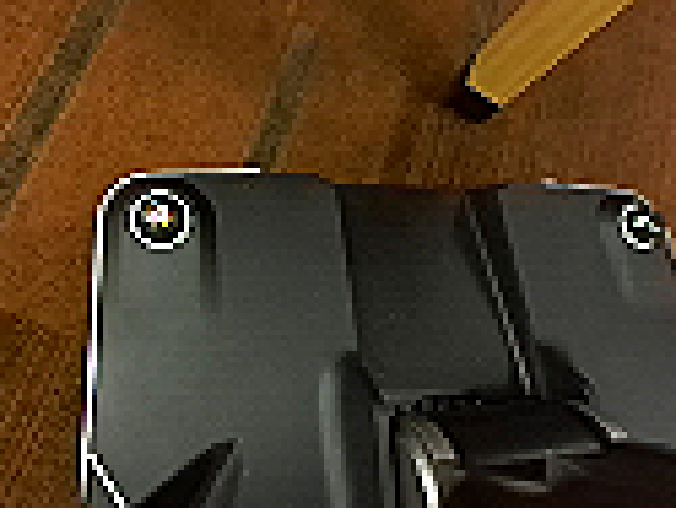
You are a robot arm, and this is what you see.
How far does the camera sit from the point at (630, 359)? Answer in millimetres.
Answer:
552 millimetres or so.
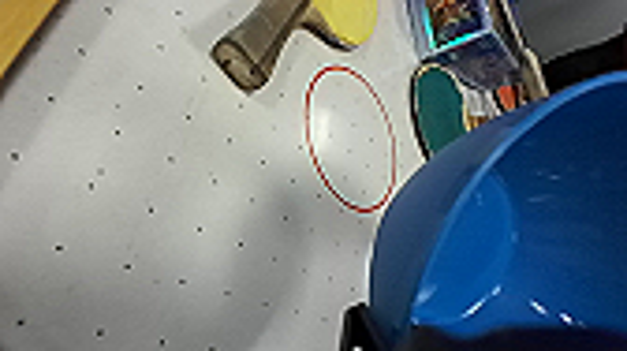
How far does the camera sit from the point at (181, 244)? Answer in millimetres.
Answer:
163 millimetres or so.
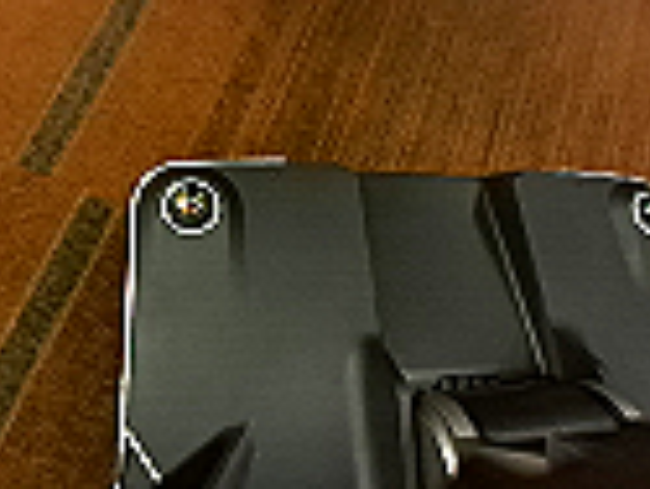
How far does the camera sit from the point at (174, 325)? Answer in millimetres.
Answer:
413 millimetres or so.
